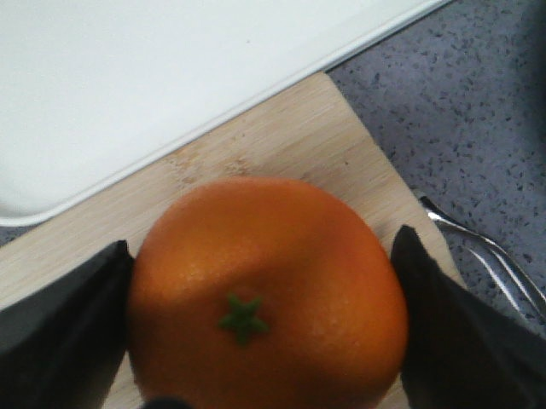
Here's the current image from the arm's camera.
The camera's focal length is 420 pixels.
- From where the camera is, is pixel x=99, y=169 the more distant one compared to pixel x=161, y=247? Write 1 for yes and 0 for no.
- 1
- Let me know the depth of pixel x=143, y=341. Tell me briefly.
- It's about 93 mm away.
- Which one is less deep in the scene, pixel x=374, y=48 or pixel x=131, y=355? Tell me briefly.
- Pixel x=131, y=355, by the look of it.
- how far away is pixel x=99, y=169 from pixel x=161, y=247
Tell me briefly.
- approx 89 mm
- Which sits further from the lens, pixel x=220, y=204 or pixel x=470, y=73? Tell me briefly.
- The more distant is pixel x=470, y=73.
